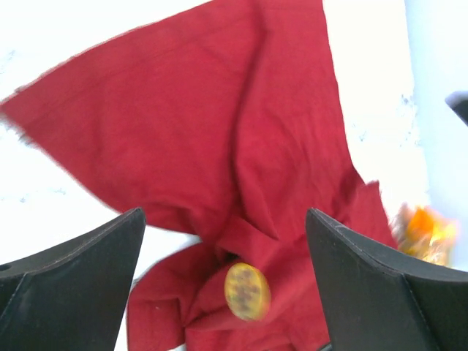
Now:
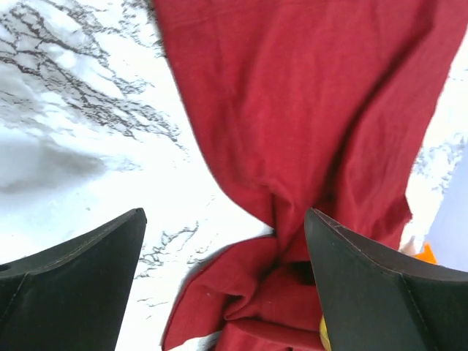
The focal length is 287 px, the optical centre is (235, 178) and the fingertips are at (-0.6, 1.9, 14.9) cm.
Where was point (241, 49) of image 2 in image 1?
[89, 118]
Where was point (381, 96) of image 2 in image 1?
[250, 98]
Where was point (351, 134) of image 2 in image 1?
[236, 136]
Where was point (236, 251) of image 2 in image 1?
[166, 264]
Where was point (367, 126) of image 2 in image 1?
[252, 124]
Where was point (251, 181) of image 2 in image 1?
[140, 203]
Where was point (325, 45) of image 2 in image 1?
[169, 86]
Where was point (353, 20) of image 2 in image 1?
[187, 60]
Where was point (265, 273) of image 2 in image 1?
[206, 276]
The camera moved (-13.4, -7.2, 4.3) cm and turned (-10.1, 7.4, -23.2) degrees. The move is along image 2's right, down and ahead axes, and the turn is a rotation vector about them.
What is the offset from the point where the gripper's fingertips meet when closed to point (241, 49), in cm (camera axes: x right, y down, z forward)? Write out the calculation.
Match in image 1: (89, 118)
Lens distortion: small
With the camera's turn undone = (89, 118) rotated by (10.1, -7.4, 23.2) degrees = (79, -14)
Disparity in x = 79 - 241 = -162 px
Pixels from centre = 79 - 235 = -156 px
Depth = (focal length · move right - pixels from centre · move ahead) / disparity = (287 · (-13.4) - (-156) · 4.3) / (-162) = (-3845.8 - (-670.8)) / (-162) = -3175 / (-162) = 19.6 cm
Right of the camera = (x - centre x) · depth / focal length = (241 - 235) · 19.6 / 287 = 0.4 cm
Down from the camera = (y - centre y) · depth / focal length = (49 - 178) · 19.6 / 287 = -8.8 cm
Offset = (right, down, depth) - fingertips = (0.4, -8.8, 19.6) - (-0.6, 1.9, 14.9) = (1.0, -10.7, 4.7) cm
Between the fingers? no
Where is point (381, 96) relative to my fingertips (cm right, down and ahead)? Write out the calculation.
Match in image 1: (250, 98)
Lens distortion: small
With the camera's turn undone = (250, 98) rotated by (10.1, -7.4, 23.2) degrees = (256, 48)
Disparity in x = 256 - 381 = -125 px
Pixels from centre = 256 - 235 = 21 px
Depth = (focal length · move right - pixels from centre · move ahead) / disparity = (287 · (-13.4) - 21 · 4.3) / (-125) = (-3845.8 - 90.3) / (-125) = -3936.1 / (-125) = 31.5 cm
Right of the camera ≈ 16.1 cm
Down from the camera ≈ -9.2 cm
Offset = (right, down, depth) - fingertips = (16.1, -9.2, 31.5) - (-0.6, 1.9, 14.9) = (16.7, -11.1, 16.6) cm
Between the fingers? no
